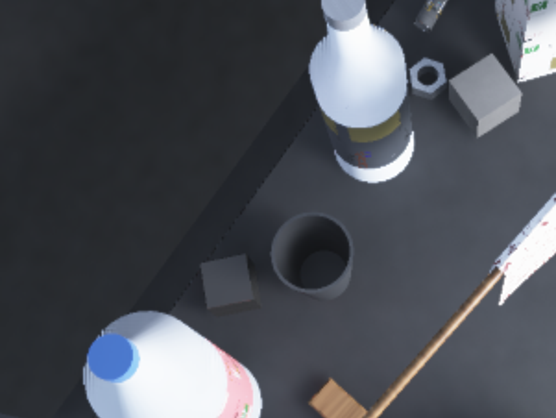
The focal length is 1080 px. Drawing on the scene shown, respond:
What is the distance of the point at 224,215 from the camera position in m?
1.983

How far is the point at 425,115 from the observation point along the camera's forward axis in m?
1.036

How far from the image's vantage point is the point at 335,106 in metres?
0.852

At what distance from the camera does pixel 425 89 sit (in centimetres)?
102.5

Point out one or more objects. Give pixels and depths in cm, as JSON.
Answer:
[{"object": "nut", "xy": [423, 69], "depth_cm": 103.9}, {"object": "block", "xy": [484, 95], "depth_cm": 98.3}]

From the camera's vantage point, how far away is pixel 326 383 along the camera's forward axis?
97.0 cm

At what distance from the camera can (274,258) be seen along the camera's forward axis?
3.046ft

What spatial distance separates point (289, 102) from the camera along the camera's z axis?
2.024 m
